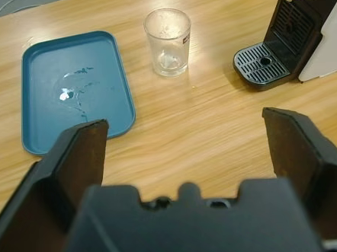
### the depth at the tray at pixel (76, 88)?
40.6 cm.

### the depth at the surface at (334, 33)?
29.5 cm.

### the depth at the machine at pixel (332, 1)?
25.9 cm.

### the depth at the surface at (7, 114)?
38.8 cm.

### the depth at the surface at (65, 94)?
40.3 cm.

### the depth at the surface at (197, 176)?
31.8 cm.

